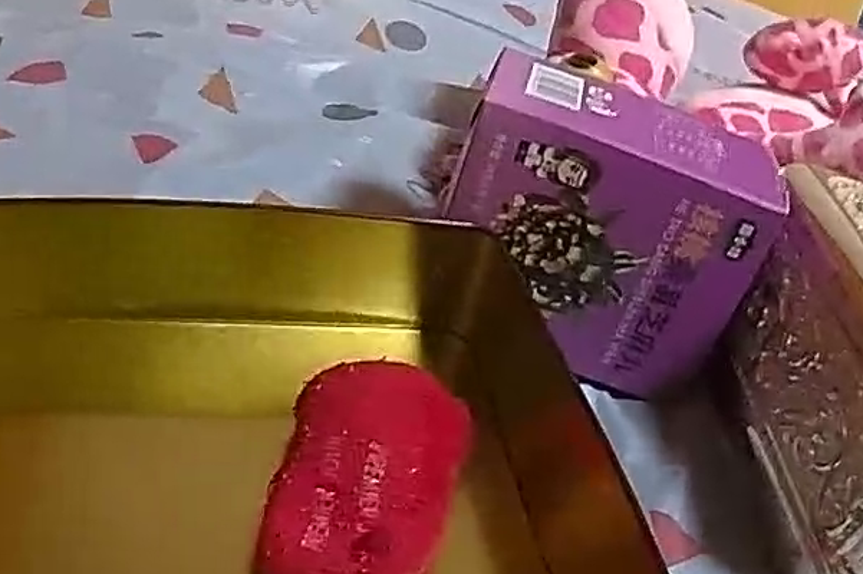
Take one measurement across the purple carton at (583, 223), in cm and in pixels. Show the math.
Real size ~ 11.7 cm
Edge pixels: (458, 168), (745, 294)
Size in pixels = sqrt((745 - 458)**2 + (294 - 168)**2) = 313 px
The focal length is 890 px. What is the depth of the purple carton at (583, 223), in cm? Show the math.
Depth = focal length * real size / size in pixels = 890 * 11.7 / 313 = 33.3 cm
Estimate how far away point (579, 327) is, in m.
0.341
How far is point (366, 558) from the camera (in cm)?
24.0
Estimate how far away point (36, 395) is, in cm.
28.3
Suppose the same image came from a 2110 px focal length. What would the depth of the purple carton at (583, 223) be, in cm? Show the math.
Depth = focal length * real size / size in pixels = 2110 * 11.7 / 313 = 78.9 cm
